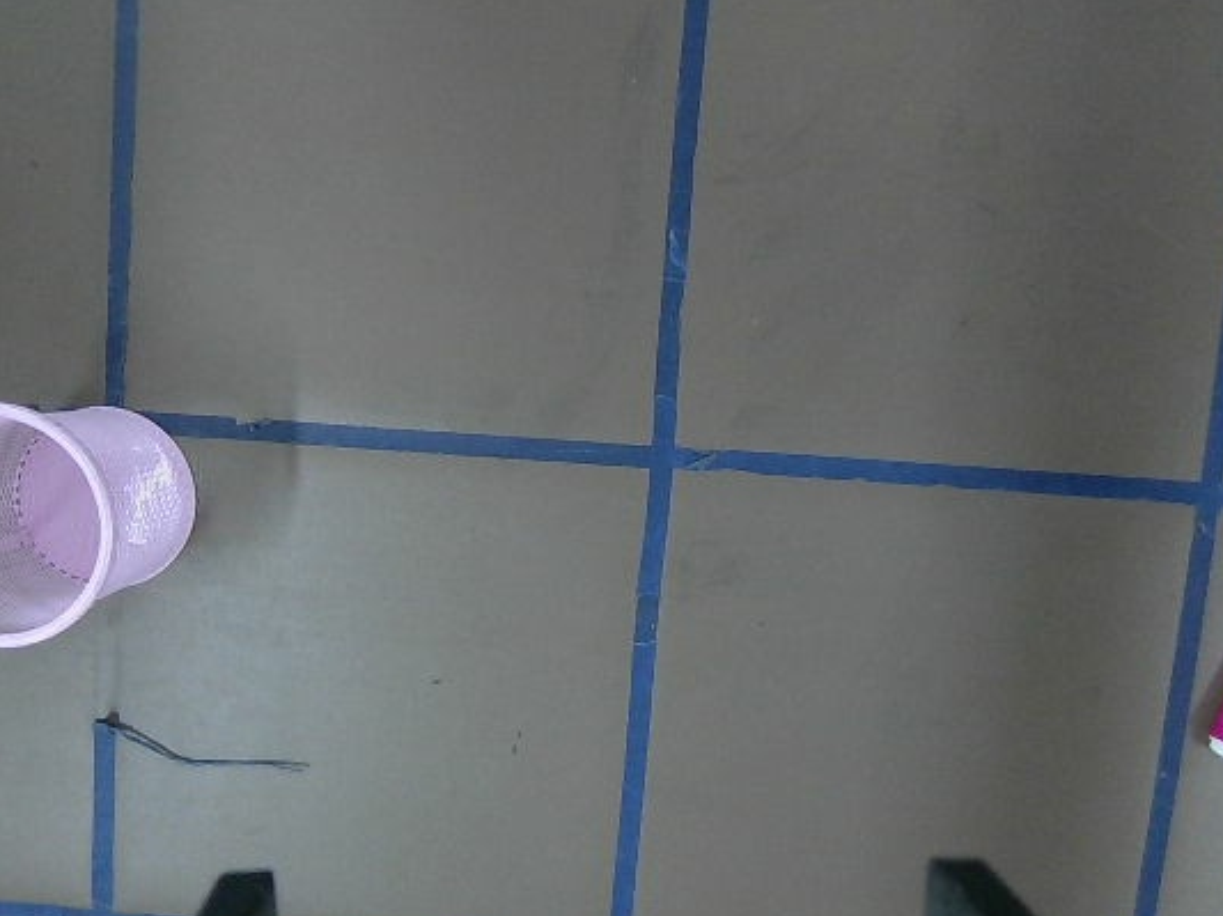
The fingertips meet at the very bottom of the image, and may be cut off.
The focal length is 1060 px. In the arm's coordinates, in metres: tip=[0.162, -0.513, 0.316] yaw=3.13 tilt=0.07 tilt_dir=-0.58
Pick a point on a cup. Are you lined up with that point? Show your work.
Cup: at (26, 519)
Where the gripper would land: (585, 590)
Offset right in the image ≈ -0.254 m
Offset up in the image ≈ 0.036 m
Image right, in the arm's axes = (cos(yaw), sin(yaw)) = (cos(3.13), sin(3.13)) = (-1.000, 0.012)
Image up, in the arm's axes = (-sin(yaw), cos(yaw)) = (-0.012, -1.000)
Move = offset right * image right + offset up * image up = -0.254 * (-1.000, 0.012) + 0.036 * (-0.012, -1.000) = (0.254, -0.039) m
Goal = tip + move = (0.162, -0.513) + (0.254, -0.039) = (0.416, -0.552) m
Distance to move = sqrt(0.254^2 + (-0.039)^2) = 0.257 m
Lined up (within 0.02 m)? 0.257 >= 0.02, so no
